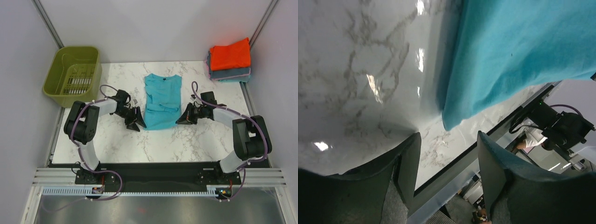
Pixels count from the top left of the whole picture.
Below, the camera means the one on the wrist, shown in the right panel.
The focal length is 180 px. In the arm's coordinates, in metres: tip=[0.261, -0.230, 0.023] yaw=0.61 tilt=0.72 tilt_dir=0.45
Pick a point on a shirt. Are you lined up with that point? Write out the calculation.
Shirt: pixel (503, 61)
Spot straight below the gripper: (433, 121)
Offset right in the image ≈ 0.056 m
Offset up in the image ≈ 0.045 m
Image right, in the arm's axes = (cos(yaw), sin(yaw)) = (cos(0.61), sin(0.61)) = (0.820, 0.573)
Image up, in the arm's axes = (-sin(yaw), cos(yaw)) = (-0.573, 0.820)
Move = offset right * image right + offset up * image up = 0.056 * (0.820, 0.573) + 0.045 * (-0.573, 0.820) = (0.020, 0.069) m
New position = tip + move = (0.261, -0.230) + (0.020, 0.069) = (0.281, -0.161) m
Length of the move = sqrt(0.020^2 + 0.069^2) = 0.072 m
Lined up (within 0.02 m)? 0.072 >= 0.02, so no
